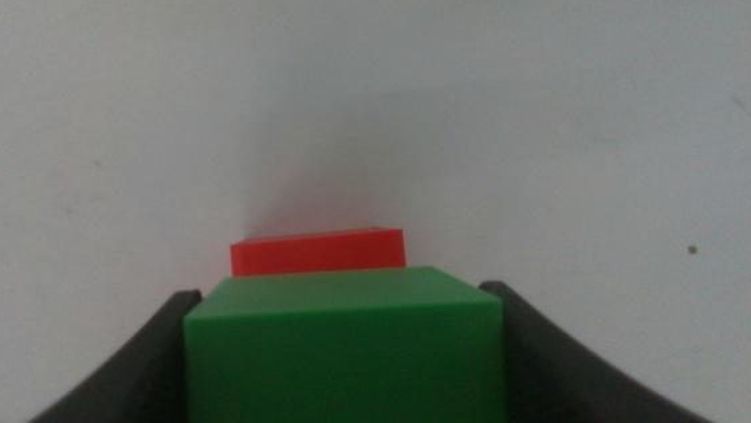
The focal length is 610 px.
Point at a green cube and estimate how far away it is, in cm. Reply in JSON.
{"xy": [366, 347], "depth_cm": 10.2}
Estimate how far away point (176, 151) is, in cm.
21.6
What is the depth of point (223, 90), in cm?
21.8
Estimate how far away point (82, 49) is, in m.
0.22
